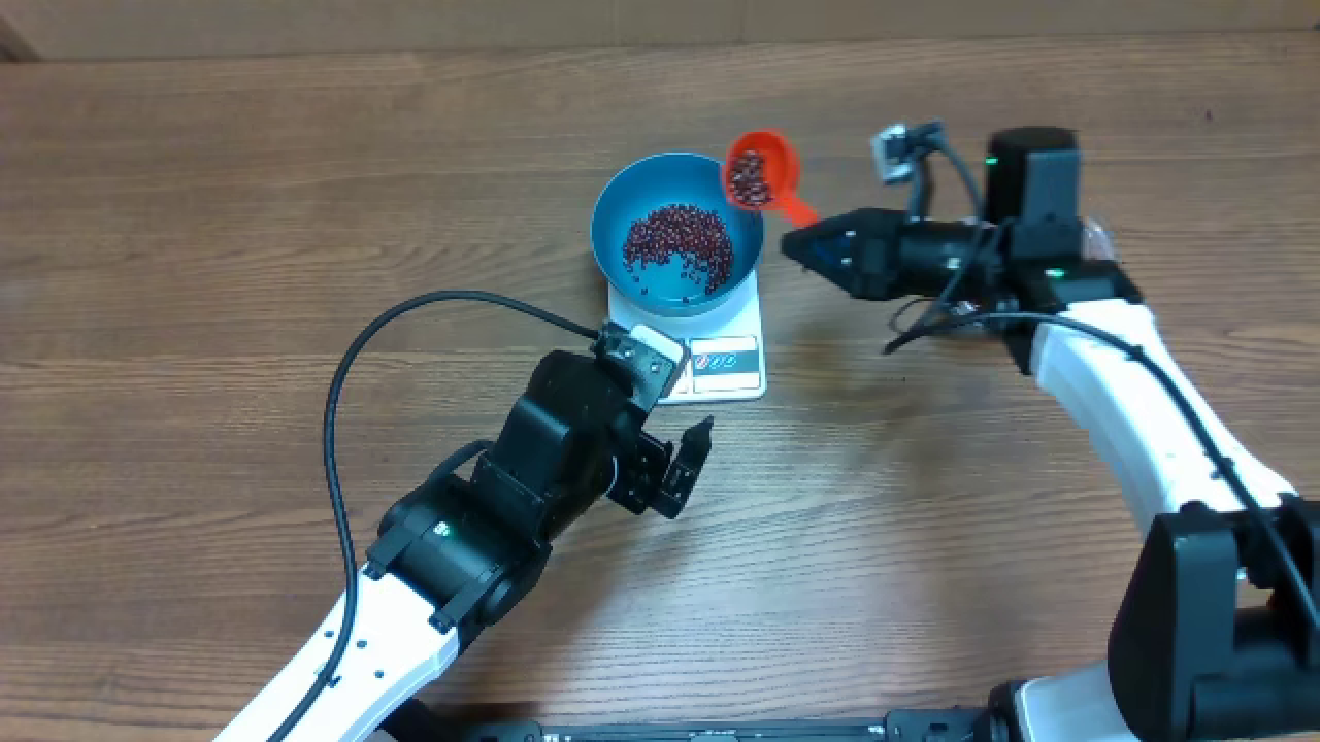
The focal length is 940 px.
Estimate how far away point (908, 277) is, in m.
0.712
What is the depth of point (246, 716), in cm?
45.3
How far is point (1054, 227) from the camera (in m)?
0.639
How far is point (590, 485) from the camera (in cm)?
61.5
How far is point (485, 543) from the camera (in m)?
0.524
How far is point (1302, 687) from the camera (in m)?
0.443
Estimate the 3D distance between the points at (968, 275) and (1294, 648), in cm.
33.0
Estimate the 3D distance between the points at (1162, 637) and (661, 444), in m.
0.319
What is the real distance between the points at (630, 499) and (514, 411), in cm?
17.3
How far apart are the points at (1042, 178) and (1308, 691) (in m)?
0.336
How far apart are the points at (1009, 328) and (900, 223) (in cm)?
12.5
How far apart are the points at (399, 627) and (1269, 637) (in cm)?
43.1
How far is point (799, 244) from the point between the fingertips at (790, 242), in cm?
1.1
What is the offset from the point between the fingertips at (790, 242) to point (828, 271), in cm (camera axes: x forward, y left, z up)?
-2.4, -2.6, -2.6
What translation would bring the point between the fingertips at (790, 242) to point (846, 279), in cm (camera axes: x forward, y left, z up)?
-3.8, -3.9, -3.4
